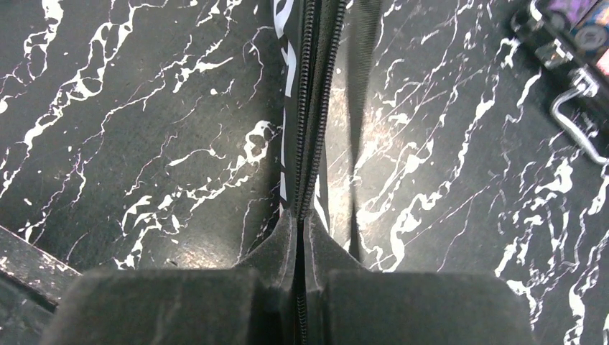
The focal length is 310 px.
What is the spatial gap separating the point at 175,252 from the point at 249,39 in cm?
21.3

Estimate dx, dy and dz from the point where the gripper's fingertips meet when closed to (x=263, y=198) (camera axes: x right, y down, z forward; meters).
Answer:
(-0.037, 0.002, 0.143)

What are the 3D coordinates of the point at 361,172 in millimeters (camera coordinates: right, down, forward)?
(57, -3, 311)

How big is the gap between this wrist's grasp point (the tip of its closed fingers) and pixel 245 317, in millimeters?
115

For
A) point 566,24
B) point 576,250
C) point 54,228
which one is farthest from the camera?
point 576,250

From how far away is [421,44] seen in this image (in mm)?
337

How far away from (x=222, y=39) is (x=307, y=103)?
219mm

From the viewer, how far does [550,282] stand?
336mm

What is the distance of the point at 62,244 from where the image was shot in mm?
259

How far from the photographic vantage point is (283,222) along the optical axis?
0.402 feet

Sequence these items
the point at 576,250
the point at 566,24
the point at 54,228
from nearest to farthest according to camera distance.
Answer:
the point at 54,228 < the point at 566,24 < the point at 576,250

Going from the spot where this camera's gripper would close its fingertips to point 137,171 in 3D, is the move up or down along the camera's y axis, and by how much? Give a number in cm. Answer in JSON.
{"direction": "up", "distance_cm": 2.4}

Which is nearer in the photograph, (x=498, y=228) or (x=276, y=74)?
(x=276, y=74)

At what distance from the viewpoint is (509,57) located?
1.167 feet

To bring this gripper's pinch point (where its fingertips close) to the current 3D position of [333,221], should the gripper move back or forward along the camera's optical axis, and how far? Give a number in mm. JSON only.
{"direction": "forward", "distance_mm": 152}

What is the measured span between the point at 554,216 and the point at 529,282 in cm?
8.1

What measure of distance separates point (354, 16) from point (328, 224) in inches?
8.60

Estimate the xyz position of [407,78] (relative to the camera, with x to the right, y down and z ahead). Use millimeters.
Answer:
(109, -104, 330)

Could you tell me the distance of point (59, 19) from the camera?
276 mm

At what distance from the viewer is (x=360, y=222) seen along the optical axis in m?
0.306

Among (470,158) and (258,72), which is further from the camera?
(470,158)

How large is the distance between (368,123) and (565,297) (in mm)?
291

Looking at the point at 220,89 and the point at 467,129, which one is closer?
the point at 220,89

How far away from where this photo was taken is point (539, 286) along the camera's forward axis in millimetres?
334

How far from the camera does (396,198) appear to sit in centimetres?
31.5

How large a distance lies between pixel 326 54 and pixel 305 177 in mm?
49

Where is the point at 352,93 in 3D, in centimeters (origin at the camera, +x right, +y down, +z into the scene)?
(4.8, -8.4, 31.7)
